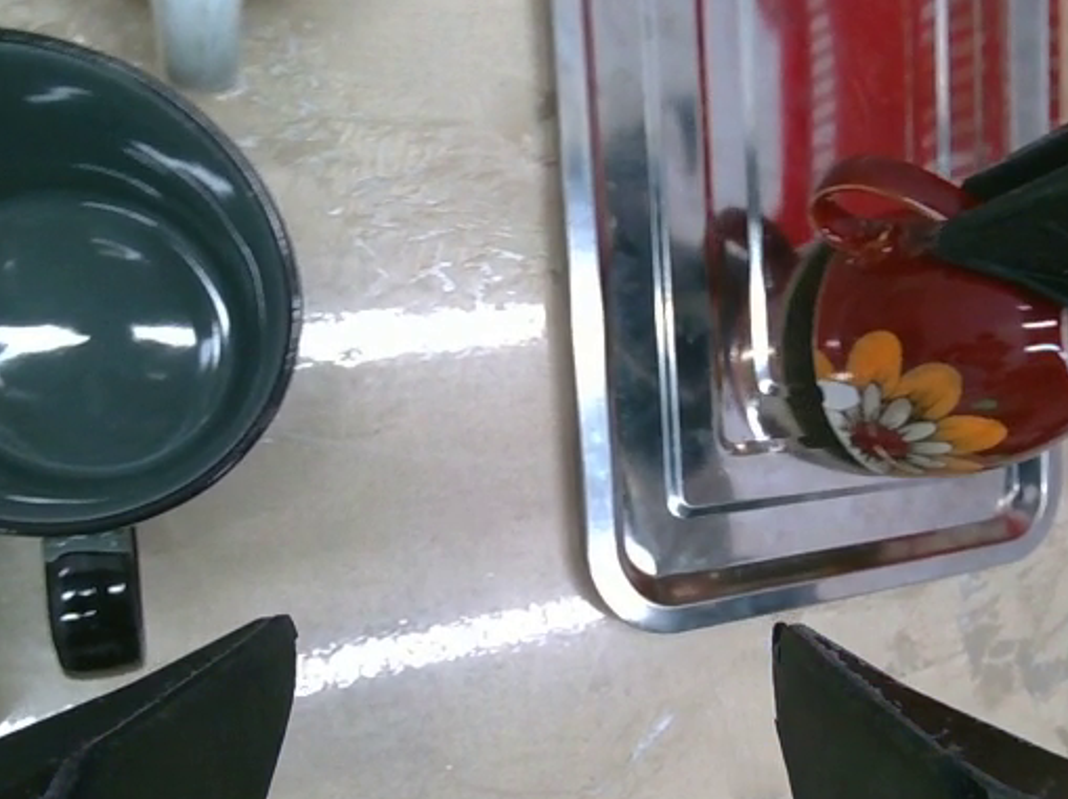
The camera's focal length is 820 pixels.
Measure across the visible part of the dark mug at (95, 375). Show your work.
Physical span ≈ 11.5 cm
Opposite edges: (95, 53), (95, 653)
Span in pixels = 653 − 53 = 600 px
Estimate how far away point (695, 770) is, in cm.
32.6
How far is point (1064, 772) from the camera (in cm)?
8.1
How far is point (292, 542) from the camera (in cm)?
25.3
